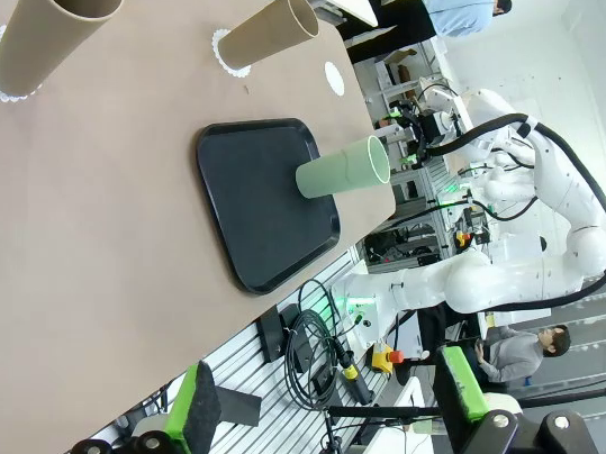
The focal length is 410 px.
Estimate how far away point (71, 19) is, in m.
0.245
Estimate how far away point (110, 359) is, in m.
0.390
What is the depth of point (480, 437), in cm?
7.7
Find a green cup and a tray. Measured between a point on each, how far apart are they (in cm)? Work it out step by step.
Green cup: at (344, 172), depth ≈ 69.7 cm
Tray: at (261, 200), depth ≈ 65.5 cm
Difference across the image ≈ 15.0 cm
Depth difference = 69.7 − 65.5 = 4.2 cm
Total distance = √(difference across the image² + depth difference²) = √(15.0² + 4.2²) = 15.6 cm
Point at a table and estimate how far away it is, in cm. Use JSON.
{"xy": [99, 228], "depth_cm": 40.9}
